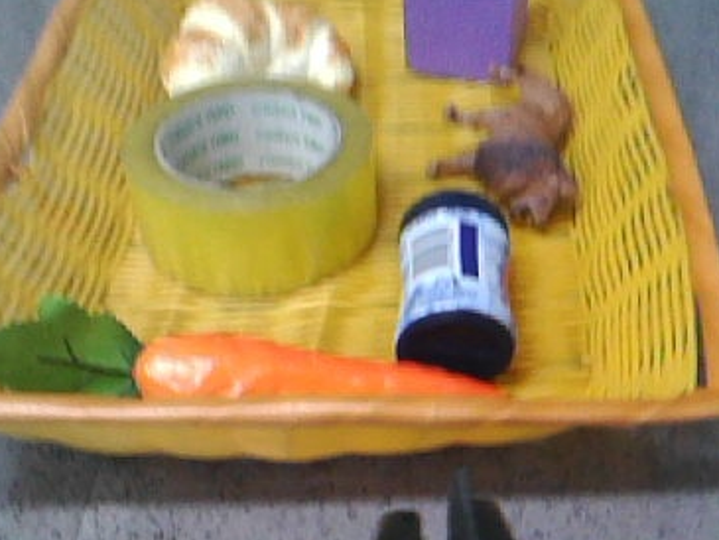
<question>Tell me the distance from the viewpoint to point column 712, row 491. Measure in cm.</question>
<answer>35.5cm</answer>
<question>What's the distance to point column 459, row 215 from the camera position in cm?</question>
<answer>39.7cm</answer>
<question>Is the camera more than 98cm away from point column 109, row 133? True or false?</question>
<answer>false</answer>
